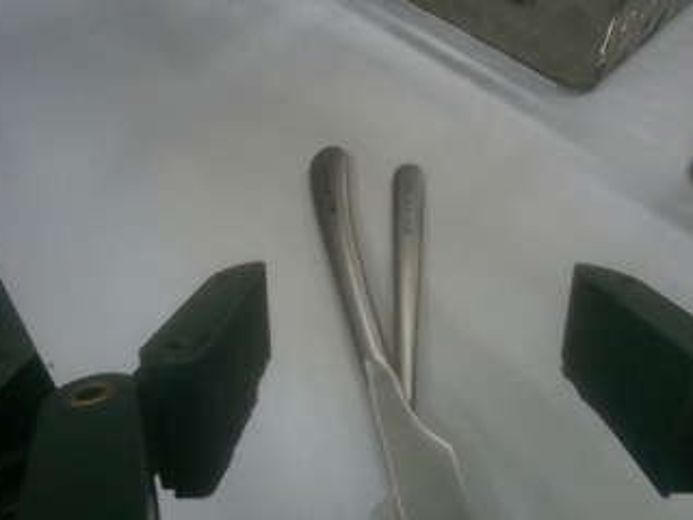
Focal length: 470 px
Seen from the camera, which is farther off, the spot at (436, 488) or the white table at (111, 163)? Use a full sentence.
Answer:
For the spot at (436, 488) versus the white table at (111, 163), the deeper object is the white table at (111, 163).
Seen from the camera, which is farther off, the spot at (312, 24) or the spot at (590, 48)? Use a full sentence.
Answer:
For the spot at (312, 24) versus the spot at (590, 48), the deeper object is the spot at (312, 24).
Seen from the camera, which is farther off, the spot at (473, 449) or the spot at (611, 302)? Use a full sentence.
Answer:
For the spot at (473, 449) versus the spot at (611, 302), the deeper object is the spot at (473, 449).
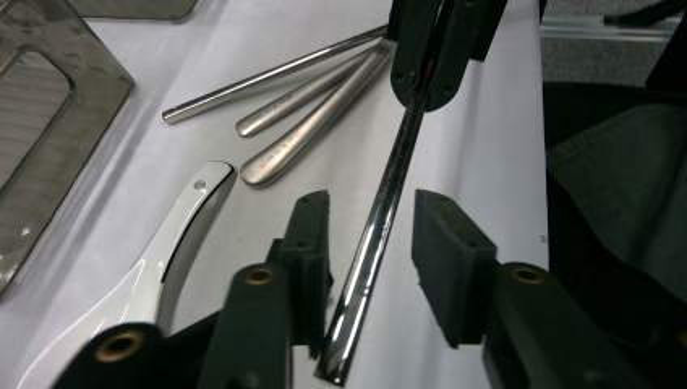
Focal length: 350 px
Seen from the camera, which is farther off, the spot at (446, 51) or the white spoon at (174, 243)? Use a full sentence.
Answer:
For the spot at (446, 51) versus the white spoon at (174, 243), the deeper object is the white spoon at (174, 243).
Seen from the camera, which is farther off, the spot at (634, 240) or the spot at (174, 367)? Use a full sentence.
Answer:
For the spot at (634, 240) versus the spot at (174, 367), the deeper object is the spot at (634, 240).
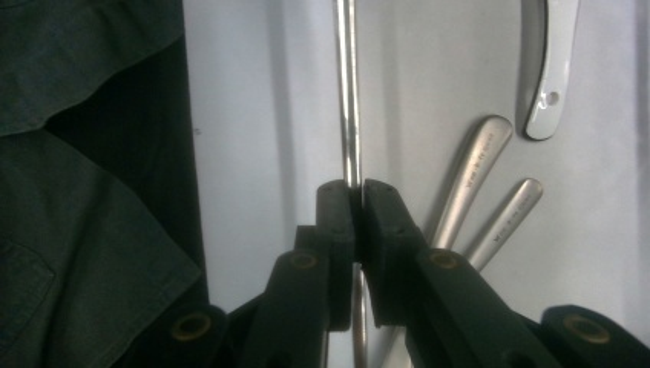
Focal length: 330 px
Seen from the camera, which is farther off, the white ceramic spoon at (548, 69) or the spot at (138, 43)? Use a full sentence.
Answer:
For the white ceramic spoon at (548, 69) versus the spot at (138, 43), the deeper object is the spot at (138, 43).
Seen from the camera, which is farther off, the spot at (548, 190) or the spot at (330, 201)? Use a full sentence.
Answer:
For the spot at (548, 190) versus the spot at (330, 201), the deeper object is the spot at (548, 190).
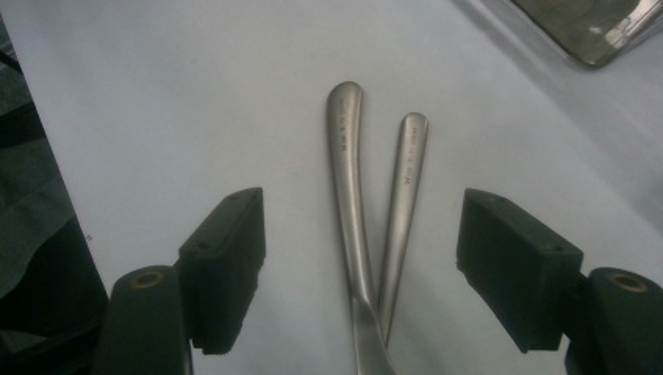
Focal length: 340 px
Seen from the camera, which is farther off, the spot at (369, 267) or the spot at (43, 155)? Use a full sentence.
Answer:
For the spot at (369, 267) versus the spot at (43, 155), the deeper object is the spot at (43, 155).
